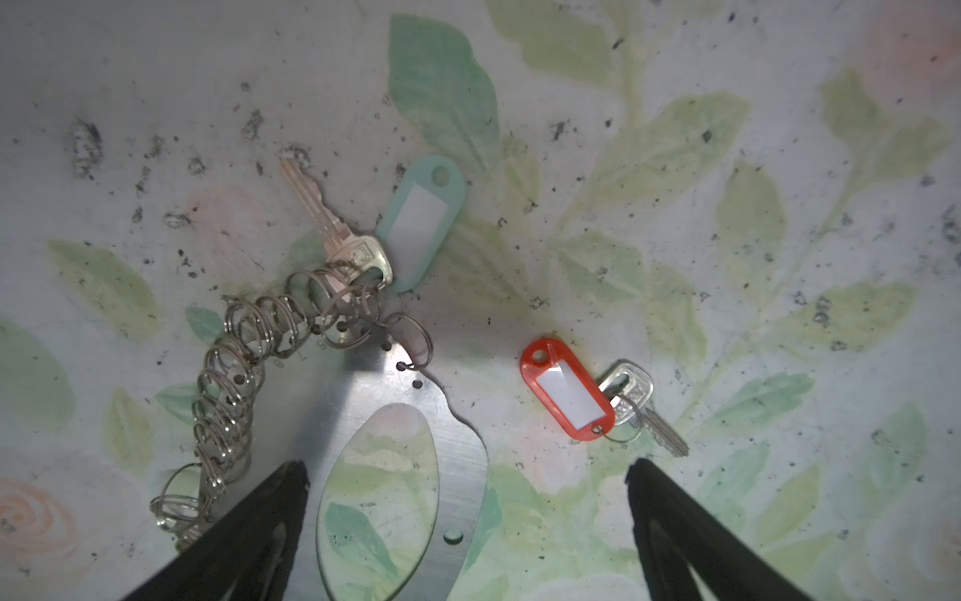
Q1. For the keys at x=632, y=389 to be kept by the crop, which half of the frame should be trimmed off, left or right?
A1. left

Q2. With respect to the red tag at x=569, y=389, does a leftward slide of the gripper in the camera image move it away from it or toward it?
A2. away from it

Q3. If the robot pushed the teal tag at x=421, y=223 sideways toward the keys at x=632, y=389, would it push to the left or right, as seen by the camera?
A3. right

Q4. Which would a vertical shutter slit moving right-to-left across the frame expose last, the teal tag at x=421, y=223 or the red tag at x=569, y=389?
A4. the teal tag

